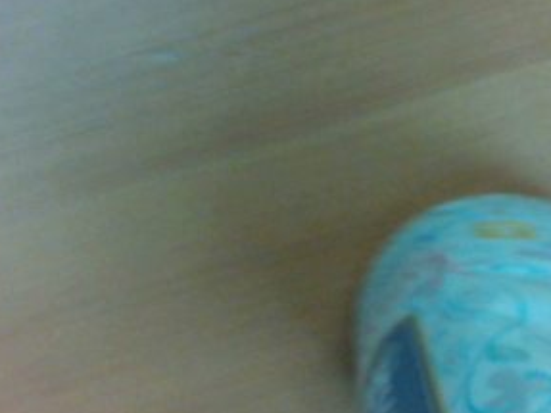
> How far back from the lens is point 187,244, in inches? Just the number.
8.6
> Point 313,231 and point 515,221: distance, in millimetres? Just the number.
44
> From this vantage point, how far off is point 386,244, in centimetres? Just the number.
21.2
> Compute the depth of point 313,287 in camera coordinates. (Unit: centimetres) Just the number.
22.2
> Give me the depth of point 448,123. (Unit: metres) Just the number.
0.217
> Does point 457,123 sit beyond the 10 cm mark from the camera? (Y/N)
Y
